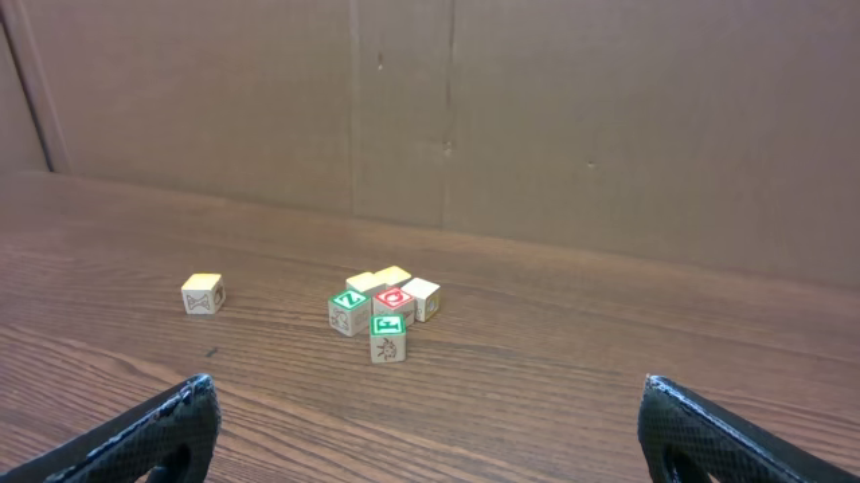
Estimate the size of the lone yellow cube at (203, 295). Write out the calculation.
Physical span ≈ 4.1 cm
Edges: (203, 274), (203, 314)
Span in pixels = 314 - 274 = 40 px
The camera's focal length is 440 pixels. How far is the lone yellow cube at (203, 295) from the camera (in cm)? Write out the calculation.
Depth = focal length · physical span / span in pixels = 440 · 4.1 / 40 = 45.1 cm
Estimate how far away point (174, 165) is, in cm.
77.2
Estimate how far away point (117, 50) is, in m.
0.712
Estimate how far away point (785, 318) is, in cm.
46.2
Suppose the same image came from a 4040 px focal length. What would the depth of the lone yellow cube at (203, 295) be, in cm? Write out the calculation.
Depth = focal length · physical span / span in pixels = 4040 · 4.1 / 40 = 414.1 cm
